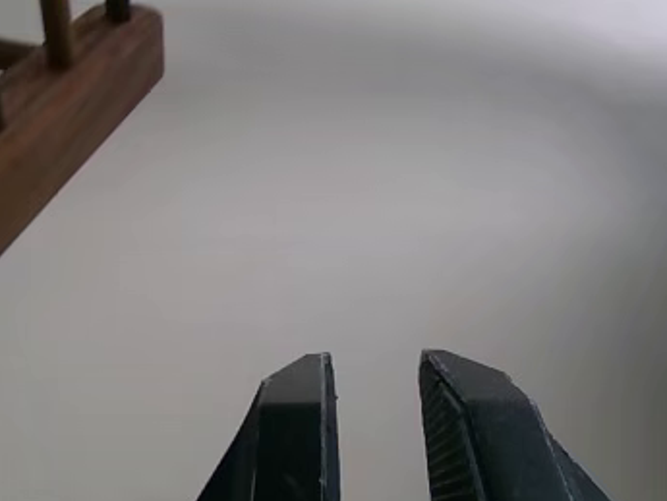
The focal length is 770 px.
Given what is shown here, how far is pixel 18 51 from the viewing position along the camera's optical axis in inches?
9.28

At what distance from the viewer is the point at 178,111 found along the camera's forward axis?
261 millimetres

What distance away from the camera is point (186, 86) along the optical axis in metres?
0.27

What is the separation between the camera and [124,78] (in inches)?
9.57

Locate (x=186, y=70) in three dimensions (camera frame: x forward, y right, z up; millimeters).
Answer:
(281, -54, 65)

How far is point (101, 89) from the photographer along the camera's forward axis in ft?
0.76

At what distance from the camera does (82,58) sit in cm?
22.9

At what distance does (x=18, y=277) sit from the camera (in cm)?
18.8

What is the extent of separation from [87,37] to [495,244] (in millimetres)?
140

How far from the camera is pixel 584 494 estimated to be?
0.07 metres

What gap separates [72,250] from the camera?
0.653ft

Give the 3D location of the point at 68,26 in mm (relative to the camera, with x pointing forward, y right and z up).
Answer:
(216, -74, 63)

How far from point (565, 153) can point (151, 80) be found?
0.468ft

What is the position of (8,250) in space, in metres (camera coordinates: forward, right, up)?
(0.196, -0.084, 0.000)
